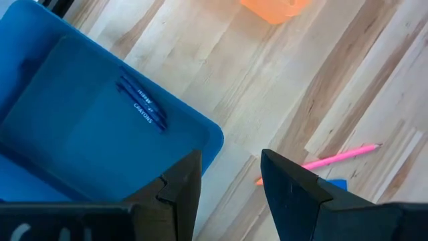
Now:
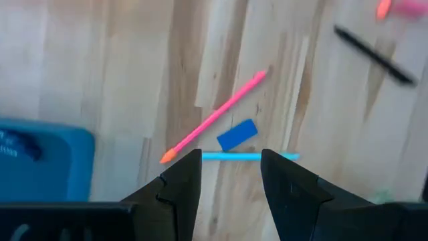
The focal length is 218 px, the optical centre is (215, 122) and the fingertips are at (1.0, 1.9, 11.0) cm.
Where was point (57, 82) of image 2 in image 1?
[208, 80]
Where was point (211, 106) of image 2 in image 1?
[316, 155]
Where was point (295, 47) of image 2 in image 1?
[406, 137]
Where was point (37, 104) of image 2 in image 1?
[183, 90]
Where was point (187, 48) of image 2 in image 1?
[320, 98]
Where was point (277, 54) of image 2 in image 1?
[389, 135]
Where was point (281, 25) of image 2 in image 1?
[402, 114]
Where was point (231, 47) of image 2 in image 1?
[354, 114]
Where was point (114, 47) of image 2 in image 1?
[265, 71]
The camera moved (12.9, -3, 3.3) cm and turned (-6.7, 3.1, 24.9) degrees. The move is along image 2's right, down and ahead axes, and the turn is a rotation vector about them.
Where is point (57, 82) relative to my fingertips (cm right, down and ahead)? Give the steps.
Match in image 1: (208, 80)
Lens distortion: small
With the camera's turn undone = (208, 80) rotated by (6.7, -3.1, -24.9) degrees = (173, 63)
Shift in x = 173 - 57 = 116 px
Pixels from centre = 173 - 215 = -42 px
Depth = (focal length · move right - pixels from centre · move ahead) / shift = (218 · 12.9 - (-42) · 3.3) / 116 = (2812.2 - (-138.6)) / 116 = 2950.8 / 116 = 25.4 cm
Right of the camera ≈ -18.7 cm
Down from the camera ≈ -4.7 cm
From the fingertips = (right, down, depth) - fingertips = (-18.7, -4.7, 25.4) - (1.0, 1.9, 11.0) = (-19.7, -6.6, 14.4) cm
Between the fingers? no
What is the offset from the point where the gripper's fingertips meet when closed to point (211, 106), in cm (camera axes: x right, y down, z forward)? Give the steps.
Match in image 1: (316, 155)
Lens distortion: small
With the camera's turn undone = (316, 155) rotated by (6.7, -3.1, -24.9) degrees = (301, 88)
Shift in x = 301 - 211 = 90 px
Pixels from centre = 301 - 215 = 86 px
Depth = (focal length · move right - pixels from centre · move ahead) / shift = (218 · 12.9 - 86 · 3.3) / 90 = (2812.2 - 283.8) / 90 = 2528.4 / 90 = 28.1 cm
Right of the camera = (x - centre x) · depth / focal length = (211 - 215) · 28.1 / 218 = -0.5 cm
Down from the camera = (y - centre y) · depth / focal length = (106 - 122) · 28.1 / 218 = -2.1 cm
From the fingertips = (right, down, depth) - fingertips = (-0.5, -2.1, 28.1) - (1.0, 1.9, 11.0) = (-1.5, -4.0, 17.1) cm
Between the fingers? no
